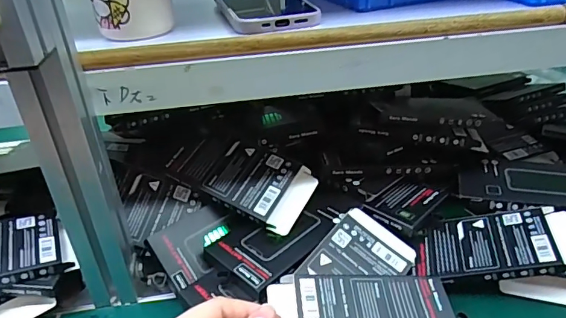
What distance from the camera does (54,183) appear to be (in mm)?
361

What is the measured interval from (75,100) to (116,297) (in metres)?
0.202

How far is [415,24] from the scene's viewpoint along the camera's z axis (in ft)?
1.254

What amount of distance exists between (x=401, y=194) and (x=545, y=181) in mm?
146

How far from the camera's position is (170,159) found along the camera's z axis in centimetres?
48.0

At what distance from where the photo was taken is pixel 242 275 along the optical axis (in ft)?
1.323

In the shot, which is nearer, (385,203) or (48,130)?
(48,130)

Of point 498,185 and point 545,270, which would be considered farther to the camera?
point 498,185

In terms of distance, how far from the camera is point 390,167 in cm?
49.6

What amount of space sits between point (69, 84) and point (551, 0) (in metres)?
0.402

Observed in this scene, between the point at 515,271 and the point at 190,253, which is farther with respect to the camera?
the point at 190,253

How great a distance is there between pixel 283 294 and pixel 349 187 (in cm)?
15.7

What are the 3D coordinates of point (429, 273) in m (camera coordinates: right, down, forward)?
(0.136, 0.106, 0.421)

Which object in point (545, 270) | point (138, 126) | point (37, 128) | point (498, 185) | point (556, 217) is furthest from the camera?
point (138, 126)

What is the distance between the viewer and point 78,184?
367 millimetres

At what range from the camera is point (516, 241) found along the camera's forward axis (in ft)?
1.363

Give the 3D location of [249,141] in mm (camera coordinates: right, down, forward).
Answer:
(-37, -19, 498)

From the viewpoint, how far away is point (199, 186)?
0.466 m

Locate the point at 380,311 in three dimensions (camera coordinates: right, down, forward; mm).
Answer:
(80, 126, 375)

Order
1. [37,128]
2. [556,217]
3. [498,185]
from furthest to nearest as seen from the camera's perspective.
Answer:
[498,185]
[556,217]
[37,128]

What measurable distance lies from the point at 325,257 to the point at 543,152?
323mm

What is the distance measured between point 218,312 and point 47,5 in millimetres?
232

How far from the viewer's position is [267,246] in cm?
43.4
